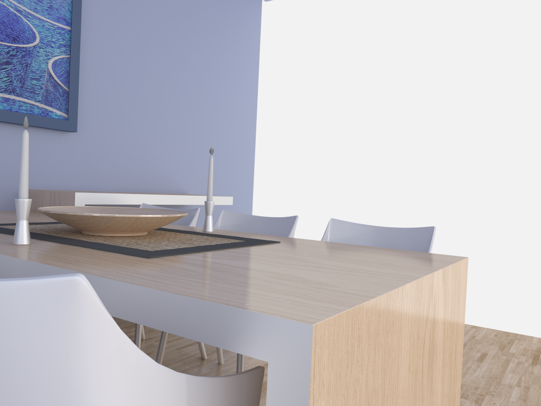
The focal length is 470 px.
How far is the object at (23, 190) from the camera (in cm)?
127.3
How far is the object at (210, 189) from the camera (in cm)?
190.3
